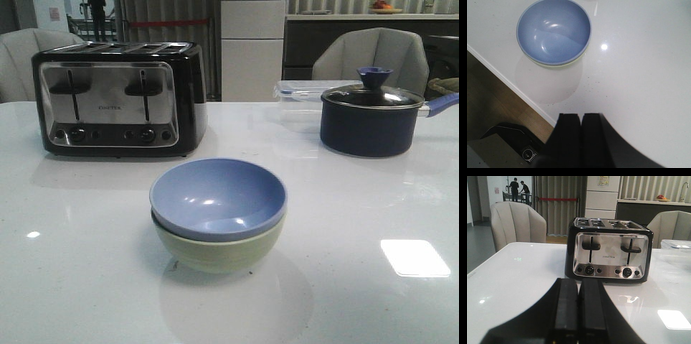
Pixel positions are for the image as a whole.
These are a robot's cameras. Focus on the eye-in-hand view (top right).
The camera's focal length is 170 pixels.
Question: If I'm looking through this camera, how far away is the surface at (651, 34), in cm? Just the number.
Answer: 39.6

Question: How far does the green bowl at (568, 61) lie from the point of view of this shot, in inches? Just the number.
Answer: 11.4

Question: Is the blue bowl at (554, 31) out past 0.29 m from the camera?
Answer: Yes.

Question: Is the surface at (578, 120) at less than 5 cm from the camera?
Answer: No.

